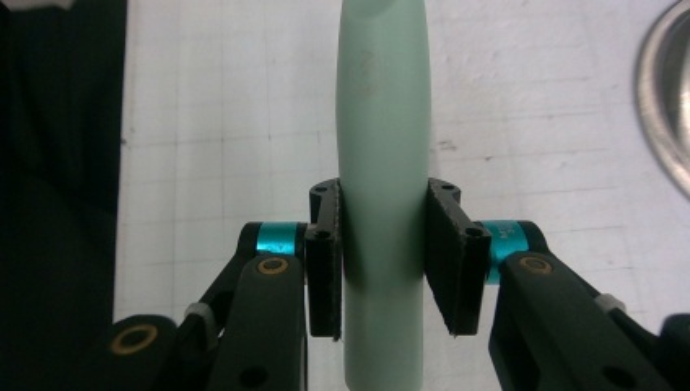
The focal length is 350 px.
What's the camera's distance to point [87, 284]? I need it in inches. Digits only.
10.7
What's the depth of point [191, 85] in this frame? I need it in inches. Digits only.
7.3
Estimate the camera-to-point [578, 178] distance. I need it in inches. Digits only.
6.8
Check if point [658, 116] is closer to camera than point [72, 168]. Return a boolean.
true
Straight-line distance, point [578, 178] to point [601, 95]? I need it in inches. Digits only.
1.9
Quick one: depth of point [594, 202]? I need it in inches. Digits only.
6.7
